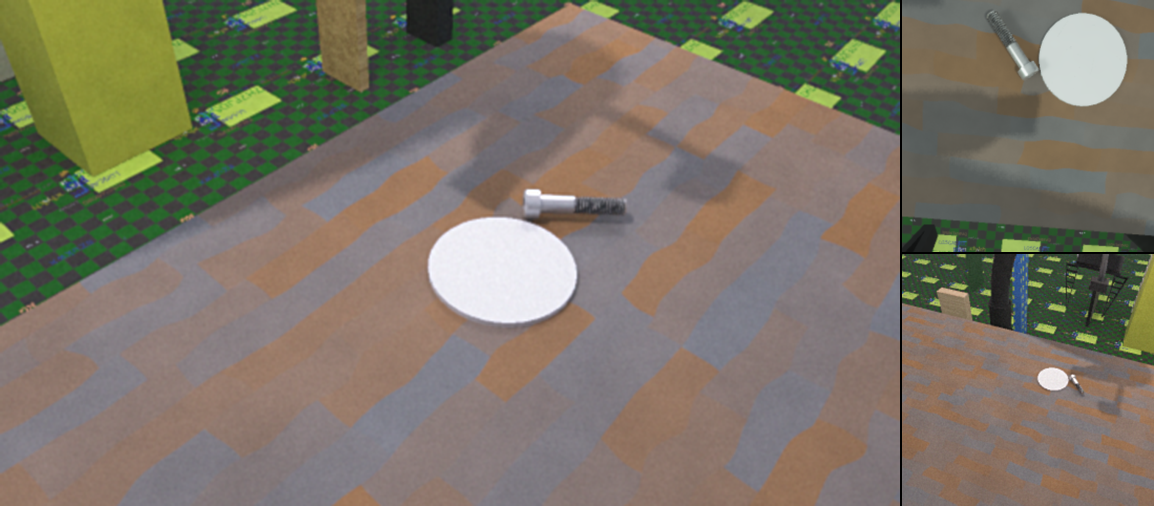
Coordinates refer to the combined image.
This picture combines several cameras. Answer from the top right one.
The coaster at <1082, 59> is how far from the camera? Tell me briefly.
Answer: It's about 25.8 cm away.
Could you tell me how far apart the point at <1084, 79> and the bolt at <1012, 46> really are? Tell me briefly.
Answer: roughly 7.7 cm
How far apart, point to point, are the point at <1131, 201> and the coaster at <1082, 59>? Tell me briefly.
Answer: Estimated: 15.9 cm.
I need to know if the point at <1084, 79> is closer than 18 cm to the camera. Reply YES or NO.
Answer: NO
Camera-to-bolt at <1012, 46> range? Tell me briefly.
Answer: Maybe 24.3 cm.
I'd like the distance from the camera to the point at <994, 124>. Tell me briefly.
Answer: 25.7 cm.
